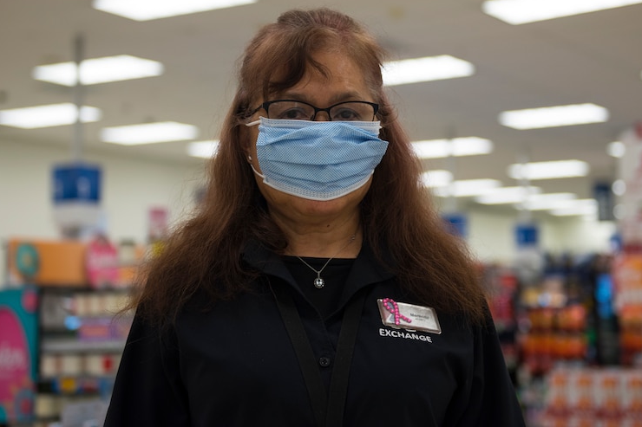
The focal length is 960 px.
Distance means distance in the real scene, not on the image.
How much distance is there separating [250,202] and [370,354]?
0.43 metres

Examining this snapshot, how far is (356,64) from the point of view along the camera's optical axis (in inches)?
69.6

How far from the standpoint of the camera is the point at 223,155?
1.93 metres

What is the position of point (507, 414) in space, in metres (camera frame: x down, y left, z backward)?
(0.37, -0.34, -1.75)

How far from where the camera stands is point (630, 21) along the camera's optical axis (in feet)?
30.0

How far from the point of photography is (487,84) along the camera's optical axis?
12117 millimetres

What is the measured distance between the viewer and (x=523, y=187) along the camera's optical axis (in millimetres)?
17579

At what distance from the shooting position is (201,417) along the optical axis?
164 centimetres

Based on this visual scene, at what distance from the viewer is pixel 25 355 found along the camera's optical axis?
765 centimetres

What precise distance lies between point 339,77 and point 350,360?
0.51 meters

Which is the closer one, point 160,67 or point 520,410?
point 520,410

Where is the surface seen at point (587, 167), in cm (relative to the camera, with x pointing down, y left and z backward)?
(-93, -542, -1940)

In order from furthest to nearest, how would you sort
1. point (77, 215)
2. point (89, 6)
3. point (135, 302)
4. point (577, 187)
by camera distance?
point (577, 187), point (77, 215), point (89, 6), point (135, 302)

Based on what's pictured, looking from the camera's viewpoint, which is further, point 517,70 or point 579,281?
point 579,281

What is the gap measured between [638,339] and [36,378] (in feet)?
27.6

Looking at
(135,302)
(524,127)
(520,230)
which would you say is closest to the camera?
(135,302)

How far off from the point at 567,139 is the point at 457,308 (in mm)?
14741

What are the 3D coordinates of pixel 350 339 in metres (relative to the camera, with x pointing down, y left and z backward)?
(0.22, -0.05, -1.64)

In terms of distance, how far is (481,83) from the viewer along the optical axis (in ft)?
39.5

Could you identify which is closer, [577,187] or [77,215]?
[77,215]

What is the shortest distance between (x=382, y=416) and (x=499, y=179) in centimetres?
2022

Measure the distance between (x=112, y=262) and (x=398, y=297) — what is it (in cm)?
709

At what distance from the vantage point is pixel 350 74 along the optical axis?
1.75m
